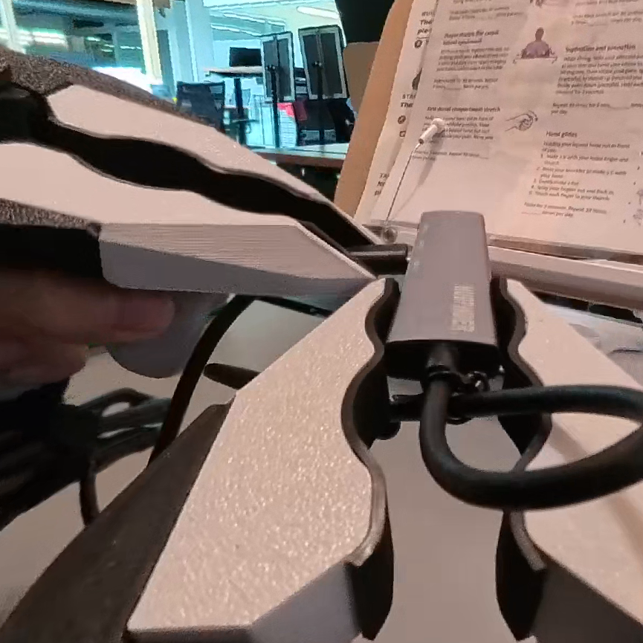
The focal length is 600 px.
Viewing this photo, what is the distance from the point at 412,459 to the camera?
0.341 metres

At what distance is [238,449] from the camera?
0.088 meters

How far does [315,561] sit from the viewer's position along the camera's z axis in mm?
70

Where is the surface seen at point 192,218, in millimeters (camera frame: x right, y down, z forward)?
(-28, -24, 152)

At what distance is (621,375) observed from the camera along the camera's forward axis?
0.091 metres

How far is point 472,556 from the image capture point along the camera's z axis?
26.3 centimetres

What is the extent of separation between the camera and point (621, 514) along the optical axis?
0.226 feet

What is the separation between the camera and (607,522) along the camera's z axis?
0.068 meters

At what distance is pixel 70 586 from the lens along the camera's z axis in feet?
0.240

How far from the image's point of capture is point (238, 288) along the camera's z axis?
0.514 feet
